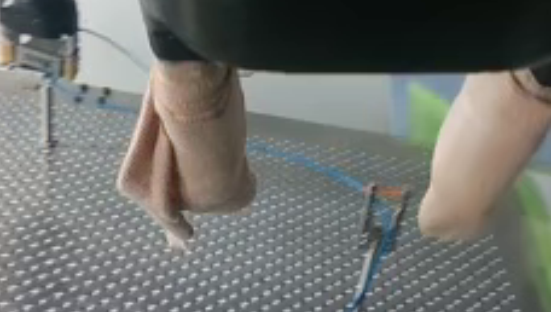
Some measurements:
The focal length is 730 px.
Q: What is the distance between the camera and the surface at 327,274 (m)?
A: about 0.731 m
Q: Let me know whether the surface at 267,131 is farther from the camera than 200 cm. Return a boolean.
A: false
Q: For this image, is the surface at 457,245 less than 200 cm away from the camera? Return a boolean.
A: true
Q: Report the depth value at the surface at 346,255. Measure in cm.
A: about 76.1 cm
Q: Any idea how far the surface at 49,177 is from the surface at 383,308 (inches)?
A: about 14.9 in
